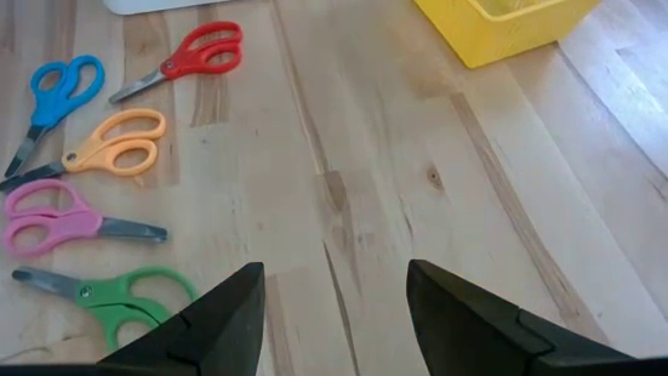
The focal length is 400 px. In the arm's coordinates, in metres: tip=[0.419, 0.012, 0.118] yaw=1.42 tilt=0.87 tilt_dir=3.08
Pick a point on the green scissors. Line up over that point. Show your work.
Green scissors: at (103, 296)
Where the gripper would land: (351, 358)
Error right in the image ≈ -0.146 m
Error up in the image ≈ 0.035 m
Image right, in the arm's axes = (cos(yaw), sin(yaw)) = (cos(1.42), sin(1.42)) = (0.150, 0.989)
Image up, in the arm's axes = (-sin(yaw), cos(yaw)) = (-0.989, 0.150)
Move = error right · image right + error up · image up = -0.146 · (0.150, 0.989) + 0.035 · (-0.989, 0.150) = (-0.057, -0.139) m
Goal = tip + move = (0.419, 0.012) + (-0.057, -0.139) = (0.362, -0.127) m
Length of the move = √((-0.057)² + (-0.139)²) = 0.150 m
Lined up to begin with (within 0.02 m)? 0.150 ≥ 0.02, so no
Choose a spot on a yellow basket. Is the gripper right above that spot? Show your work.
Yellow basket: at (491, 29)
Where the gripper would land: (351, 358)
Error right in the image ≈ 0.108 m
Error up in the image ≈ 0.203 m
Image right, in the arm's axes = (cos(yaw), sin(yaw)) = (cos(1.42), sin(1.42)) = (0.150, 0.989)
Image up, in the arm's axes = (-sin(yaw), cos(yaw)) = (-0.989, 0.150)
Move = error right · image right + error up · image up = 0.108 · (0.150, 0.989) + 0.203 · (-0.989, 0.150) = (-0.185, 0.137) m
Goal = tip + move = (0.419, 0.012) + (-0.185, 0.137) = (0.234, 0.149) m
Length of the move = √((-0.185)² + 0.137²) = 0.230 m
Lined up (within 0.02 m)? 0.230 ≥ 0.02, so no
